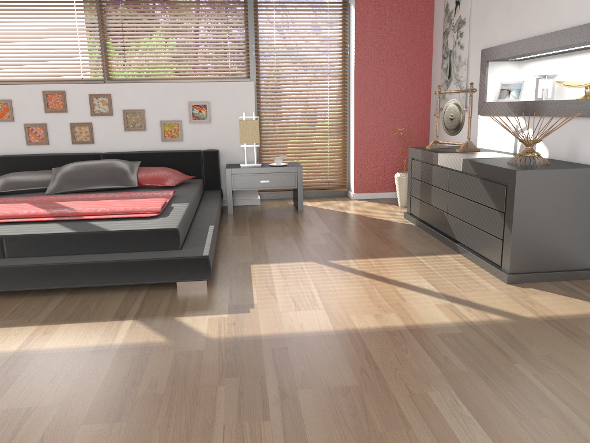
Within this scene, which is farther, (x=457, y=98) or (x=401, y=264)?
(x=457, y=98)

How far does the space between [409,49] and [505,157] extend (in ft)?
7.38

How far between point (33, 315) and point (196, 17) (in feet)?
11.6

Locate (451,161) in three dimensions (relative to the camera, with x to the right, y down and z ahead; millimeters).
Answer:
(1049, -400, 3425)

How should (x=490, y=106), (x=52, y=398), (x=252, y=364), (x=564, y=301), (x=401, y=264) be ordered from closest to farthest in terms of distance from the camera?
1. (x=52, y=398)
2. (x=252, y=364)
3. (x=564, y=301)
4. (x=401, y=264)
5. (x=490, y=106)

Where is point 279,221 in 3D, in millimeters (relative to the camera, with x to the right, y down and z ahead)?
(-135, 2, 4357)

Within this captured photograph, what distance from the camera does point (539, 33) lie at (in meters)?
3.32

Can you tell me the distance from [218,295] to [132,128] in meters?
2.78

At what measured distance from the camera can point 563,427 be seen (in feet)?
4.98

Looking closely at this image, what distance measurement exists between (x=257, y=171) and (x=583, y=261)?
2748mm

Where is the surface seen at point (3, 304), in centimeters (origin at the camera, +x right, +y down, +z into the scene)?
(-148, 42, 258)

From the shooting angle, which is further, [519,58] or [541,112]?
[519,58]

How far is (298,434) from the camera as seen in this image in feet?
4.94

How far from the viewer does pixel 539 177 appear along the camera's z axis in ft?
8.69

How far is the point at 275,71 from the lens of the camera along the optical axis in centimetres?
523

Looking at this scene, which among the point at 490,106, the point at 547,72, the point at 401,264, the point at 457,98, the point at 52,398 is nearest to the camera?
the point at 52,398

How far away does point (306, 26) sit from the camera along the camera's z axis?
16.7 ft

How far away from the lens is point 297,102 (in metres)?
5.32

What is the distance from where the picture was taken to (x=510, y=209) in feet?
8.86

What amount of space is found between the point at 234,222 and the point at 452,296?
7.40ft

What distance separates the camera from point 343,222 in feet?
14.0

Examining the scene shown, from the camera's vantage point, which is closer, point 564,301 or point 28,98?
point 564,301

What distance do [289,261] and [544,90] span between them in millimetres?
2109
